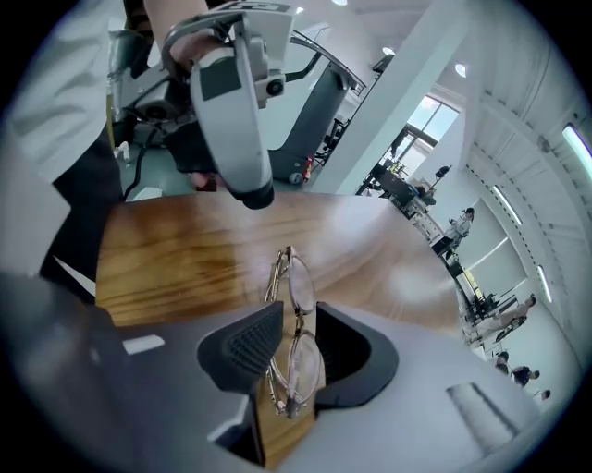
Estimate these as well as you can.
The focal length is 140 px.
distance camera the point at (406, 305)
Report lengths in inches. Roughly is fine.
8 in

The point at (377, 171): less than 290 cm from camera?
Yes

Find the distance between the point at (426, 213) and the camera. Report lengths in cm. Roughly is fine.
212 cm

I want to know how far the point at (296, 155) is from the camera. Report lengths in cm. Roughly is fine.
104 cm

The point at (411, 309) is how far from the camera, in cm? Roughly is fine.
21 cm

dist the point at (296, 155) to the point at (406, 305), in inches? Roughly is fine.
45 in

